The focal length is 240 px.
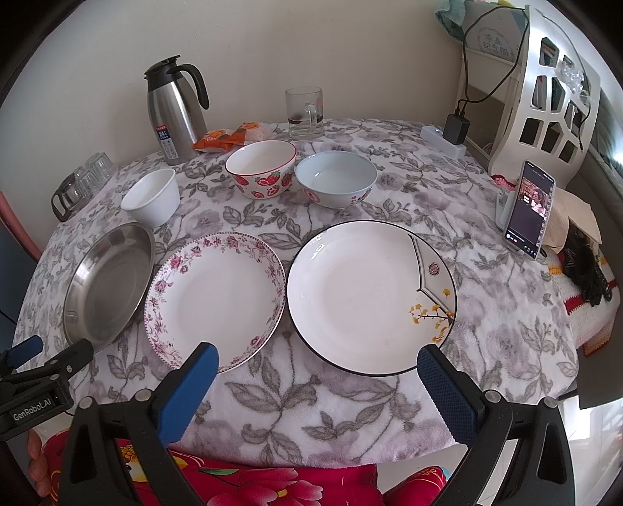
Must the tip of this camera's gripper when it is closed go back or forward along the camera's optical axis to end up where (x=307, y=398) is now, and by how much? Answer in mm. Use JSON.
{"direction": "forward", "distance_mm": 76}

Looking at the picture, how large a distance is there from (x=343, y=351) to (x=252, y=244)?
0.163m

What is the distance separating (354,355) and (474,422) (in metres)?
0.168

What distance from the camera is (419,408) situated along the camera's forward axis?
0.625 ft

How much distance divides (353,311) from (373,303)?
0.98 inches

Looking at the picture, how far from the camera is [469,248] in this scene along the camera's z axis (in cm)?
28.9

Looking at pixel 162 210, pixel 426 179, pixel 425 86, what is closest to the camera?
pixel 162 210

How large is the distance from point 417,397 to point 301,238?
0.773ft

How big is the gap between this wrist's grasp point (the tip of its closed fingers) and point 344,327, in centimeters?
11.7

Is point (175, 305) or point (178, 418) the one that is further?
point (175, 305)

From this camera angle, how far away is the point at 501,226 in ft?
1.004

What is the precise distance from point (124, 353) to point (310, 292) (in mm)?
261

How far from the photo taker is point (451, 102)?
19.08 inches

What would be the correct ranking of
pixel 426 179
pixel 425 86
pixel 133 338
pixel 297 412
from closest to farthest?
pixel 297 412
pixel 133 338
pixel 426 179
pixel 425 86

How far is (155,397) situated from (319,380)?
0.175 m

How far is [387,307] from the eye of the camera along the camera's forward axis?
251 mm

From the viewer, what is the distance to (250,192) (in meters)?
0.338

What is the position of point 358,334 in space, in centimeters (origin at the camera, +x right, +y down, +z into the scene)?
(4.3, 6.2, 23.6)

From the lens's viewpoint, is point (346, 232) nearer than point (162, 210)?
Yes

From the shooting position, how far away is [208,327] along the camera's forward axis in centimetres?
24.4

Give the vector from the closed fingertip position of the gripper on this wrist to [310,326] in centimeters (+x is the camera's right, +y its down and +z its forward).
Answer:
(-0.7, 1.4, 9.9)

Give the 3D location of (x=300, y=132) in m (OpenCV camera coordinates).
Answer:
(-0.034, -0.312, 0.460)

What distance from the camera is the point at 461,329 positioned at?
230 mm

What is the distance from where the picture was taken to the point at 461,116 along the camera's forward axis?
0.352m

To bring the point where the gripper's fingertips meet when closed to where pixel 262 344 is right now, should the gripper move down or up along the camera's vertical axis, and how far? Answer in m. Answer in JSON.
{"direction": "down", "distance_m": 0.028}

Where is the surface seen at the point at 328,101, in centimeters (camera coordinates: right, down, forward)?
(3.4, -46.2, 51.6)

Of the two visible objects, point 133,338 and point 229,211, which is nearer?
point 133,338
